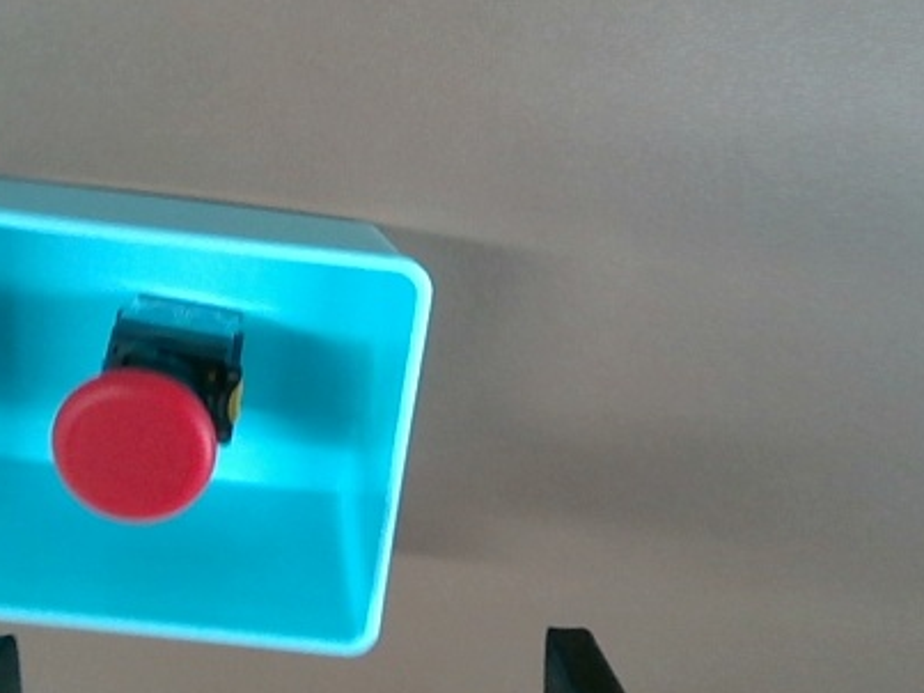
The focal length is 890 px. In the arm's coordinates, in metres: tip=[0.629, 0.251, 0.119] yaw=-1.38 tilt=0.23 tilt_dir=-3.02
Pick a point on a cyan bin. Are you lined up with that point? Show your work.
Cyan bin: pixel (395, 448)
Spot straight below the gripper: (317, 388)
Offset right in the image ≈ 0.022 m
Offset up in the image ≈ 0.013 m, after correcting for the viewing angle (in raw pixels, the point is below the landing spot)
Image right, in the arm's axes = (cos(yaw), sin(yaw)) = (cos(-1.38), sin(-1.38)) = (0.190, -0.982)
Image up, in the arm's axes = (-sin(yaw), cos(yaw)) = (0.982, 0.190)
Move = offset right · image right + offset up · image up = 0.022 · (0.190, -0.982) + 0.013 · (0.982, 0.190) = (0.017, -0.019) m
New position = tip + move = (0.629, 0.251) + (0.017, -0.019) = (0.646, 0.232) m
Distance to move = √(0.017² + (-0.019)²) = 0.025 m
Lined up (within 0.02 m)? 0.025 ≥ 0.02, so no
